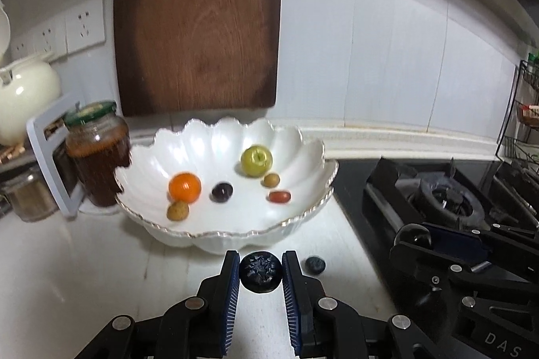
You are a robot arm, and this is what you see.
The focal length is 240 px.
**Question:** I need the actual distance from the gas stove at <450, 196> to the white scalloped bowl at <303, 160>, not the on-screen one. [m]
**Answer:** Somewhere around 0.231m.

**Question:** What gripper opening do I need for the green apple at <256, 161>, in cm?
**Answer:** I'd put it at 4.7cm.

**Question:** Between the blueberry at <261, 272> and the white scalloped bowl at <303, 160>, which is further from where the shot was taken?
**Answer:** The white scalloped bowl.

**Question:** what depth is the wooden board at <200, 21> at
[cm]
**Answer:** Roughly 29.2cm.

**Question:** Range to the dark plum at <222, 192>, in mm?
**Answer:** 313mm, roughly.

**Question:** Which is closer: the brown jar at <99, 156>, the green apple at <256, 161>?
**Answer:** The brown jar is closer to the camera.

